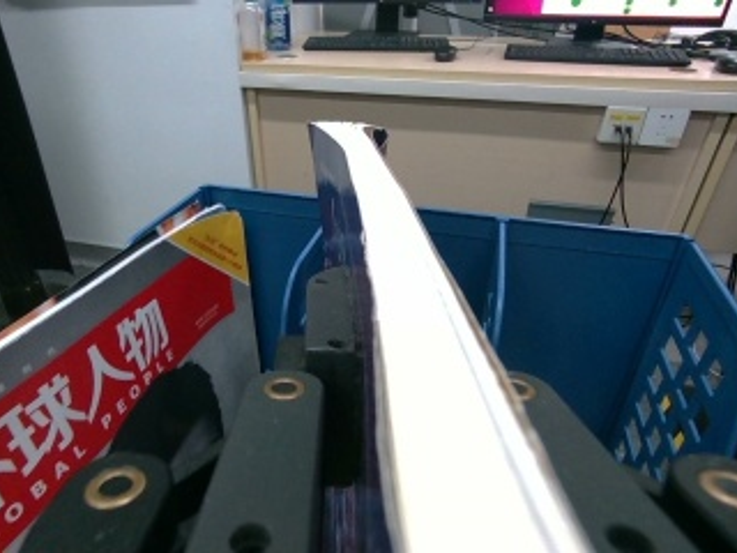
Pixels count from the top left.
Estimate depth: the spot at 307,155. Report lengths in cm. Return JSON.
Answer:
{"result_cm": 145.5}
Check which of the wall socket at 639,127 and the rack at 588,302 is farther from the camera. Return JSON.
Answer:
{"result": "wall socket"}
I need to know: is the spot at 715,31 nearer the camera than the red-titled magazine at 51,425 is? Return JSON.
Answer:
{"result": false}
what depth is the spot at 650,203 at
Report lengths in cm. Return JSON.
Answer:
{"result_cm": 135.1}
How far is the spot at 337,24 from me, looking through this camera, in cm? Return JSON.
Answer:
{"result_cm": 187.6}
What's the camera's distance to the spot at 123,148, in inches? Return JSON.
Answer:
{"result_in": 60.6}
